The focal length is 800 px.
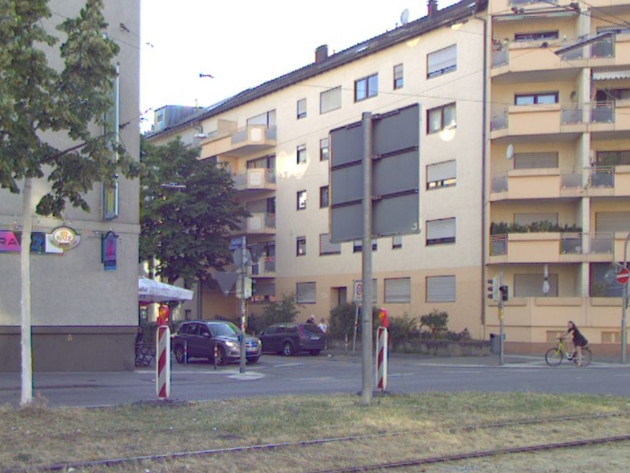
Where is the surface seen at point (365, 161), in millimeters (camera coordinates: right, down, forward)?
(733, -1090, 12531)

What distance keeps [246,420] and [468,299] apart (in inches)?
1237

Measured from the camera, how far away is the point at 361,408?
1080 cm

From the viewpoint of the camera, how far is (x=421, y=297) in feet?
138

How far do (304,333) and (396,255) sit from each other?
935cm

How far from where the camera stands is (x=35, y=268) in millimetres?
20029

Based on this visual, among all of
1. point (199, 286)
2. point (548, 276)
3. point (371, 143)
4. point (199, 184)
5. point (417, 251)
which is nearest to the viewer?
point (371, 143)

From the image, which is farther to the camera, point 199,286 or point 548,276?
point 199,286

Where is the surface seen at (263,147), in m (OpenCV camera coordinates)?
(-3.53, -5.67, 53.58)

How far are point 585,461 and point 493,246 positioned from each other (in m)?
30.6

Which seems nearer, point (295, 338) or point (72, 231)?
point (72, 231)

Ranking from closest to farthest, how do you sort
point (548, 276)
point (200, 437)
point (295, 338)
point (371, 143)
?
point (200, 437) → point (371, 143) → point (295, 338) → point (548, 276)

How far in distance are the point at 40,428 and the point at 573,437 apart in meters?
5.94

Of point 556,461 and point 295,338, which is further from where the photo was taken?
point 295,338

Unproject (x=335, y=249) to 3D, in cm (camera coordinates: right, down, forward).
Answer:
(111, 77, 4742)

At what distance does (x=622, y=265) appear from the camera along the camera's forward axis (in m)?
32.1

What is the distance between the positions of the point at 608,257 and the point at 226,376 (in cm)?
1890

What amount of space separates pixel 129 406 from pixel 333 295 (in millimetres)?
37733

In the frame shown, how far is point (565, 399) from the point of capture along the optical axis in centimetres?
1284

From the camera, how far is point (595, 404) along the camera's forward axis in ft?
40.7

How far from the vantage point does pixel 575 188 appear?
123 ft

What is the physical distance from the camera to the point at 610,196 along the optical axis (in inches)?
1549

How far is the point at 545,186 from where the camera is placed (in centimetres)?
3752
